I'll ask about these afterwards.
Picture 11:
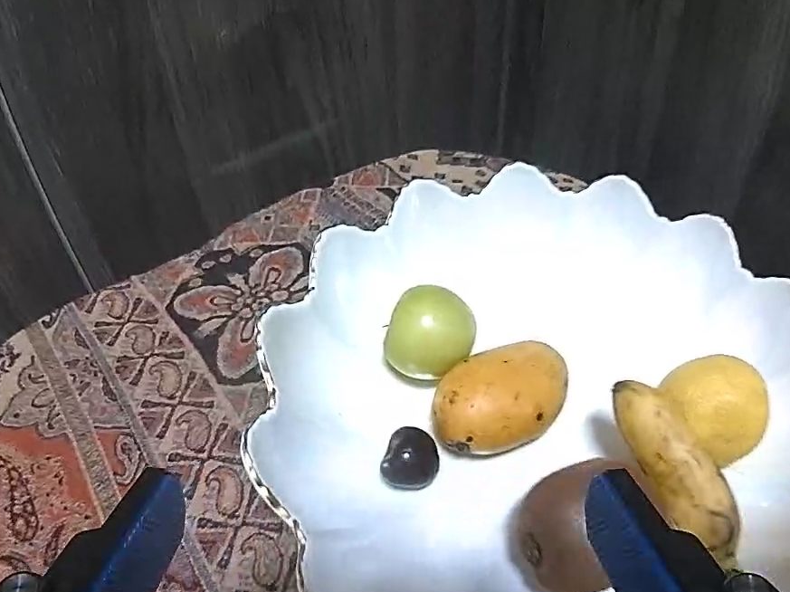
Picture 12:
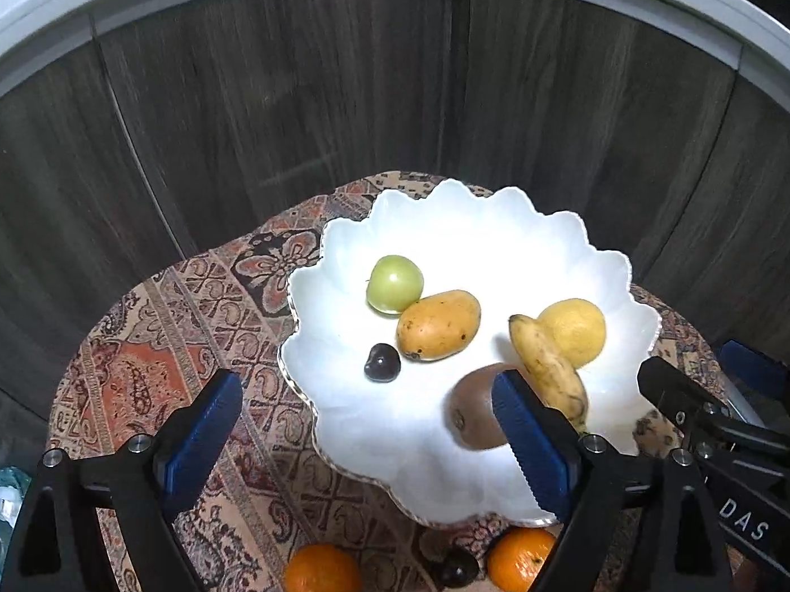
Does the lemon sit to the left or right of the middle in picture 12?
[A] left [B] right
B

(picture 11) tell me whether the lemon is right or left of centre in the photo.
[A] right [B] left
A

